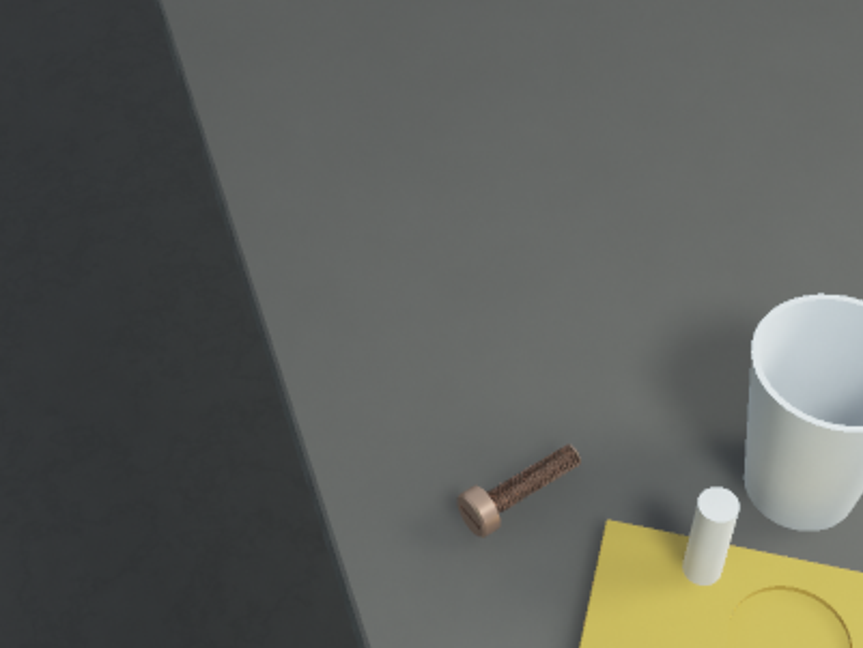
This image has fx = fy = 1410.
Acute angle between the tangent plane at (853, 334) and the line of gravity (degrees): 7°
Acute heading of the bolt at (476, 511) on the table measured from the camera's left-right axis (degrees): 34°
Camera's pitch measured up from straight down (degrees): 41°
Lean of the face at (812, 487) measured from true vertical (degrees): 7°
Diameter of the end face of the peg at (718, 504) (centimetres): 1.8 cm
